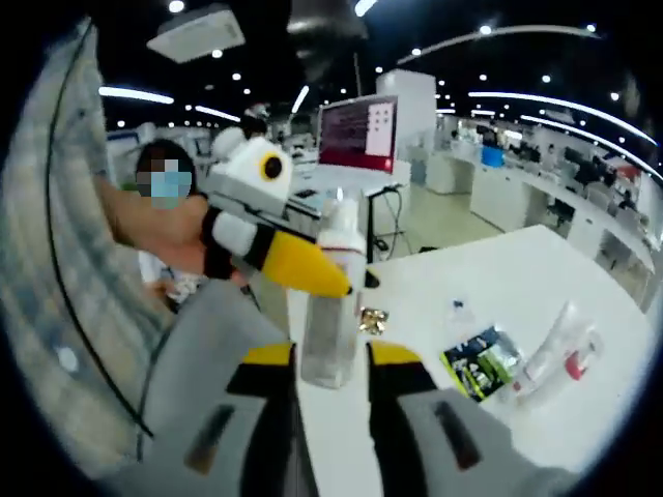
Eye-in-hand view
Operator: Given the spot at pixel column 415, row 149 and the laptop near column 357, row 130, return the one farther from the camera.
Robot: The more distant is the spot at pixel column 415, row 149.
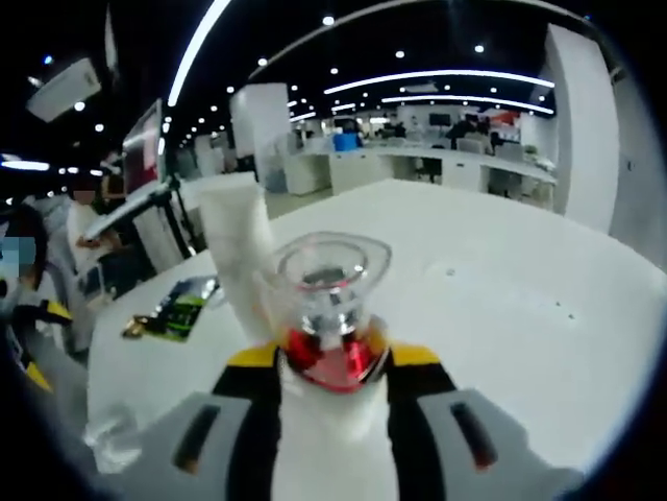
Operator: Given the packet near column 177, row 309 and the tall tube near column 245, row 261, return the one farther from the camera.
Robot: The more distant is the packet.
